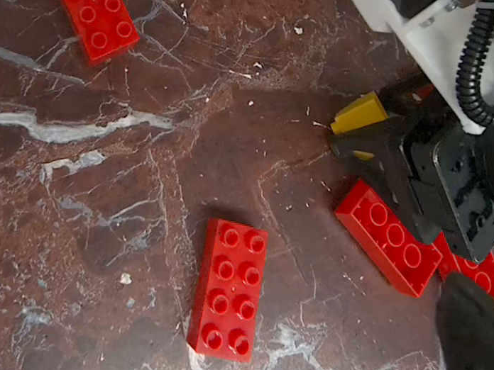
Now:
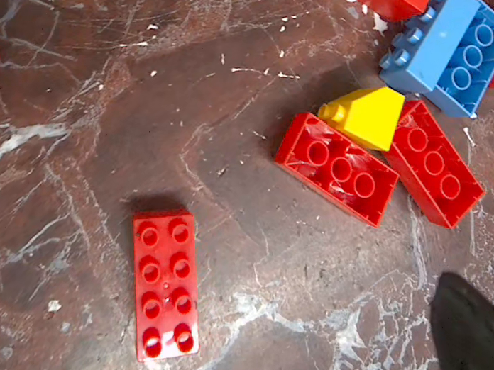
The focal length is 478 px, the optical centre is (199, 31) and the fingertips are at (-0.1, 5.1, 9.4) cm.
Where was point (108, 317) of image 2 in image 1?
[168, 306]
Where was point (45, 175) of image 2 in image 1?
[146, 158]
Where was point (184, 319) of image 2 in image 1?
[242, 324]
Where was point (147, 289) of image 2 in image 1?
[217, 285]
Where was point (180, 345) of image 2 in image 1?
[235, 348]
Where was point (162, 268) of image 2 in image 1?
[235, 270]
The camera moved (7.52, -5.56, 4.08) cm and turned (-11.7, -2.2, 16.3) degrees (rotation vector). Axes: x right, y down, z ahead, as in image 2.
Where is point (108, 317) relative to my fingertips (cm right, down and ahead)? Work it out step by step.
Match in image 1: (168, 306)
Lens distortion: small
Corrected for the turn = (168, 306) rotated by (11.7, 2.2, -16.3) degrees = (247, 185)
Disparity in x = 247 - 108 = 139 px
Pixels from centre = 247 - 199 = 48 px
Depth = (focal length · move right - pixels from centre · move ahead) / disparity = (478 · 7.52 - 48 · 4.08) / 139 = (3594.56 - 195.84) / 139 = 3398.72 / 139 = 24.5 cm
Right of the camera ≈ -4.7 cm
Down from the camera ≈ 13.8 cm
Offset = (right, down, depth) - fingertips = (-4.7, 13.8, 24.5) - (-0.1, 5.1, 9.4) = (-4.6, 8.7, 15.1) cm
Between the fingers? no
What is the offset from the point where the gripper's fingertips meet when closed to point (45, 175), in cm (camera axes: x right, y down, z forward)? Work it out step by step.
Match in image 1: (146, 158)
Lens distortion: small
Corrected for the turn = (146, 158) rotated by (11.7, 2.2, -16.3) degrees = (189, 65)
Disparity in x = 189 - 45 = 144 px
Pixels from centre = 189 - 199 = -10 px
Depth = (focal length · move right - pixels from centre · move ahead) / disparity = (478 · 7.52 - (-10) · 4.08) / 144 = (3594.56 - (-40.8)) / 144 = 3635.36 / 144 = 25.2 cm
Right of the camera ≈ -8.1 cm
Down from the camera ≈ 7.1 cm
Offset = (right, down, depth) - fingertips = (-8.1, 7.1, 25.2) - (-0.1, 5.1, 9.4) = (-8.0, 2.0, 15.8) cm
Between the fingers? no
